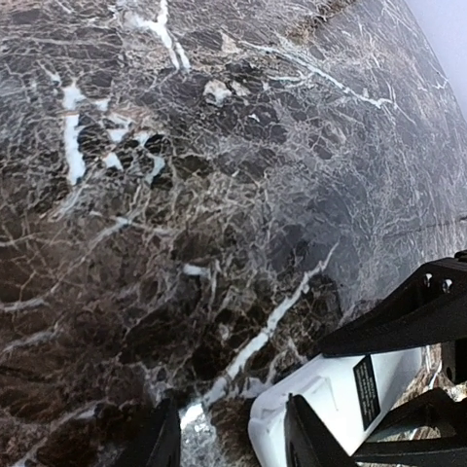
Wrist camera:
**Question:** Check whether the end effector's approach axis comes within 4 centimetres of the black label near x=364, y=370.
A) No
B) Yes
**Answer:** A

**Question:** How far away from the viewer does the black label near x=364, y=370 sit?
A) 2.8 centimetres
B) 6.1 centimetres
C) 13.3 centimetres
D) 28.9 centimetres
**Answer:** C

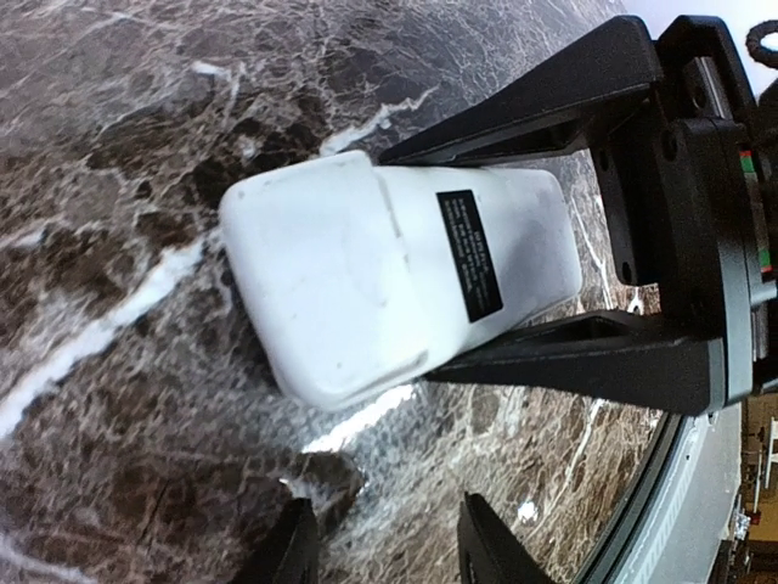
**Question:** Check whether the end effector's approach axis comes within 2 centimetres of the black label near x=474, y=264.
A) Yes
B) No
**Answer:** B

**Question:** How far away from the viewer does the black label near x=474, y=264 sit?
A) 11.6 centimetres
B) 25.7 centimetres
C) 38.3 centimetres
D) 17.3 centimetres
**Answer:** A

